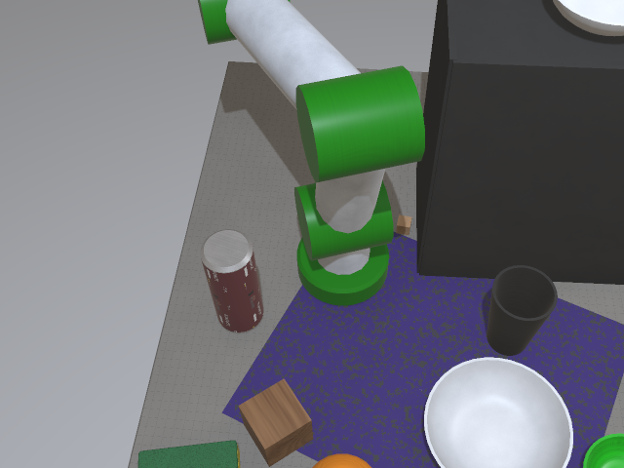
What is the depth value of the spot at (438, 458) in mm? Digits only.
708
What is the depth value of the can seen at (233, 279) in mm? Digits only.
743
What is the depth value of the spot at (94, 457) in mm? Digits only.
1610
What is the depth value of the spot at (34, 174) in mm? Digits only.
2083
